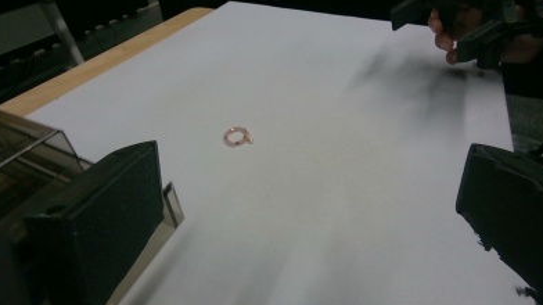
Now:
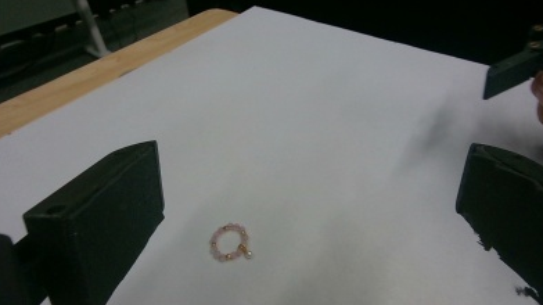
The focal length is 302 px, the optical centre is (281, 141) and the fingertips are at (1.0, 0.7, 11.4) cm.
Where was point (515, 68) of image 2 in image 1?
[408, 7]
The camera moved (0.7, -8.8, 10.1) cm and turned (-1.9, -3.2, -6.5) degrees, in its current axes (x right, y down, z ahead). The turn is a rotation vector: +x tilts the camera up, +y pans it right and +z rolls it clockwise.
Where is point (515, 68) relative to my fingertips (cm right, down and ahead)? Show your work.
Same point in image 1: (408, 7)
Lens distortion: small
Without the rotation = (408, 7) rotated by (1.9, 3.2, 6.5) degrees = (446, 8)
Shift in x = 446 - 515 = -69 px
Pixels from centre = 446 - 281 = 165 px
Depth = (focal length * move right - pixels from centre * move ahead) / shift = (302 * 0.7 - 165 * 10.1) / (-69) = (211.4 - 1666.5) / (-69) = -1455.1 / (-69) = 21.1 cm
Right of the camera ≈ 16.6 cm
Down from the camera ≈ -5.2 cm
From the fingertips = (right, down, depth) - fingertips = (16.6, -5.2, 21.1) - (1.0, 0.7, 11.4) = (15.6, -5.9, 9.7) cm
Between the fingers? no
